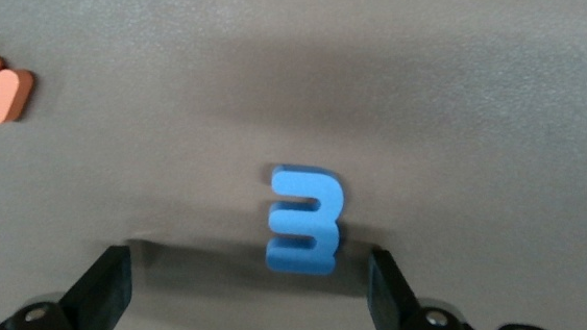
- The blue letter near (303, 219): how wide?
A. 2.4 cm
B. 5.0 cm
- A
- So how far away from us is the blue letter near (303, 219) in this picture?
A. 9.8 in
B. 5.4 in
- B
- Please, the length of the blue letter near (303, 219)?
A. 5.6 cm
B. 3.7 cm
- B
